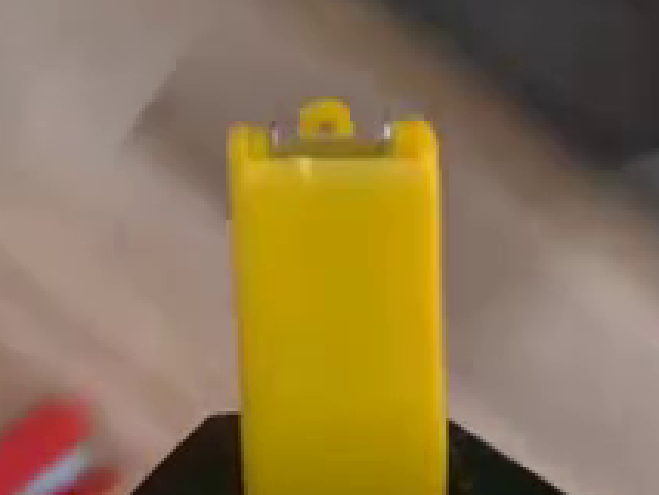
What is the true 3D distance from the spot at [344, 227] to the spot at [230, 391]? Report lengths in metres. Return JSON.
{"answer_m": 0.153}
From the camera's viewpoint, is the spot at [344, 227] closer in than the spot at [112, 13]? Return JSON.
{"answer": true}
the camera and the spot at [521, 403] more than 0.33 m apart? Return JSON.
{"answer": false}
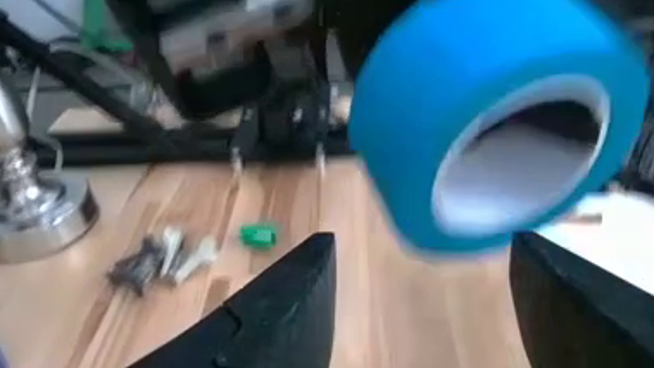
What is the true 3D distance from the spot at [320, 242] to the spot at [518, 137]? Report lengths in metres. Return JSON.
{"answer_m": 0.051}
From the camera's viewpoint, is the spot at [249, 358] closer in than the spot at [50, 232]? Return JSON.
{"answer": true}
the camera and the spot at [66, 361] more than 1 m apart? Return JSON.
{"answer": false}
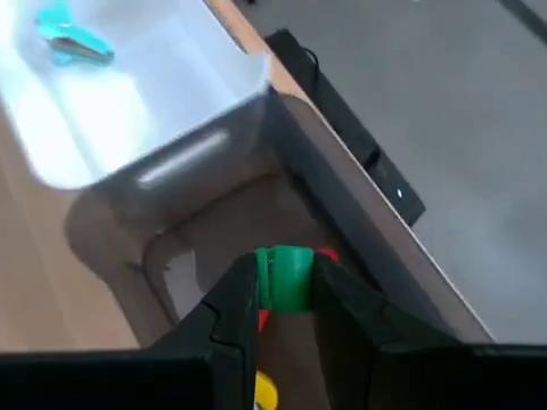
What is the true 3D distance from the spot at [501, 207] to the spot at [334, 293]? Report lengths in metres. Return JSON.
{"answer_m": 1.277}
From the camera's viewpoint, is the spot at [357, 260] closer in than the spot at [376, 298]? Return JSON.
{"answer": false}
the camera and the spot at [501, 207] more than 0.59 m apart? Return JSON.
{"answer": true}
